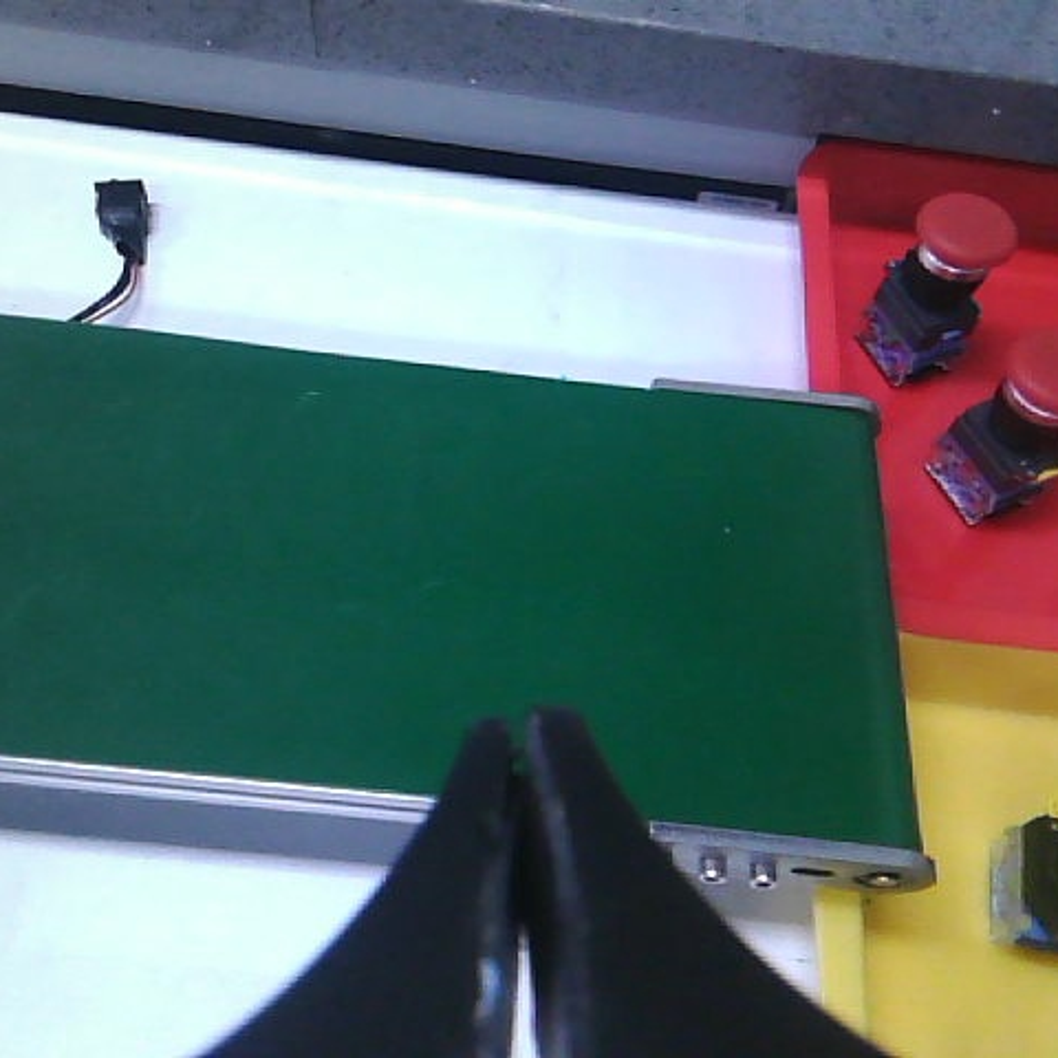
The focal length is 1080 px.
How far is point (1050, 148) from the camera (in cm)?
46.0
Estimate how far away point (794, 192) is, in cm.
52.3
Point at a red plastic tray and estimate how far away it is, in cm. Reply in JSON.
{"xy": [1056, 574], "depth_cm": 41.8}
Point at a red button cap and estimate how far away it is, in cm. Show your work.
Location: (968, 230)
Edge pixels: (918, 231), (1015, 231)
Size in pixels = 1015 - 918 = 97 px
Real size ~ 3.5 cm
Depth = focal length * real size / size in pixels = 1080 * 3.5 / 97 = 39.0 cm
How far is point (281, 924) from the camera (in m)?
0.334
